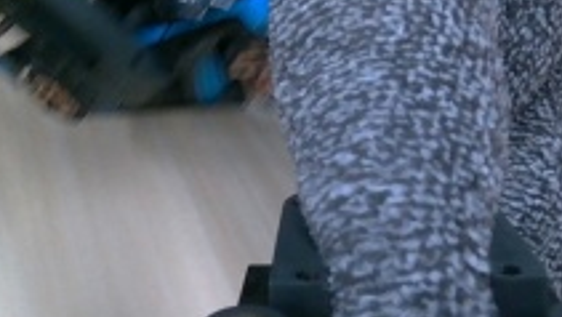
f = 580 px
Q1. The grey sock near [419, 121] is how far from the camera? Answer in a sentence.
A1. The z-distance from the camera to the grey sock near [419, 121] is 8.0cm.

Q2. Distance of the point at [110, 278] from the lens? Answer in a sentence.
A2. By my estimate, the point at [110, 278] is 20.6cm from the camera.

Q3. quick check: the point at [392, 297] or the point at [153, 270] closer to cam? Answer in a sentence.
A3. Of the point at [153, 270] and the point at [392, 297], the one nearer the lens is the point at [392, 297].

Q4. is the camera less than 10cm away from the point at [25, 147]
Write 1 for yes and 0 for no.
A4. 0

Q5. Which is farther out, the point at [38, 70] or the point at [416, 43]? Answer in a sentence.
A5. Of the point at [38, 70] and the point at [416, 43], the more remote from the camera is the point at [38, 70].

